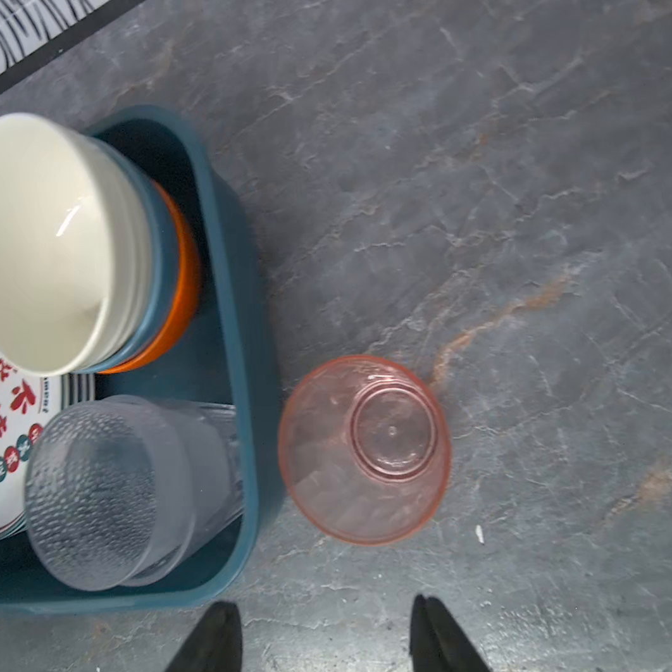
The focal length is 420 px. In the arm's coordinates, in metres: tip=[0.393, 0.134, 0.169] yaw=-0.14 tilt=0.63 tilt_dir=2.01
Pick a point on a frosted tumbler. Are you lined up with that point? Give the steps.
Frosted tumbler: at (132, 481)
Going straight down, the gripper lands at: (422, 485)
Offset right in the picture ≈ -0.100 m
Offset up in the picture ≈ 0.015 m
Picture right, in the arm's axes = (cos(yaw), sin(yaw)) = (cos(-0.14), sin(-0.14)) = (0.990, -0.140)
Picture up, in the arm's axes = (-sin(yaw), cos(yaw)) = (0.140, 0.990)
Move = offset right × picture right + offset up × picture up = -0.100 × (0.990, -0.140) + 0.015 × (0.140, 0.990) = (-0.097, 0.029) m
Target = tip + move = (0.393, 0.134) + (-0.097, 0.029) = (0.296, 0.163) m
Length of the move = √((-0.097)² + 0.029²) = 0.101 m
Lined up (within 0.02 m)? 0.101 ≥ 0.02, so no
